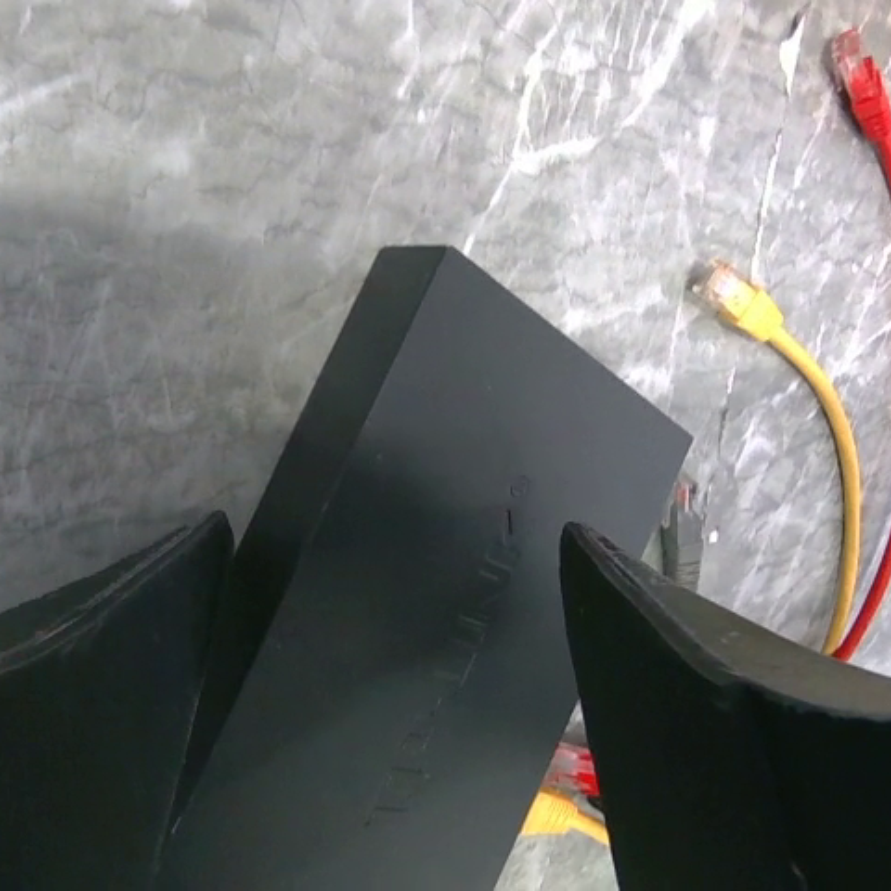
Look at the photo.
If your eyes travel up the frame, which of the red plug at (860, 78) or the yellow plug at (741, 301) is the final one they meet? Return JSON. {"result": "the red plug"}
If a plan requires the yellow plug at (741, 301) to be right of the gripper in the camera view, is that requirement met? Return JSON. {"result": "yes"}
Suppose the gripper grabbed at its current spot and missed the yellow plug at (741, 301); from the camera's view, was the miss to the left or right of the yellow plug at (741, 301)? Return JSON. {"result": "left"}
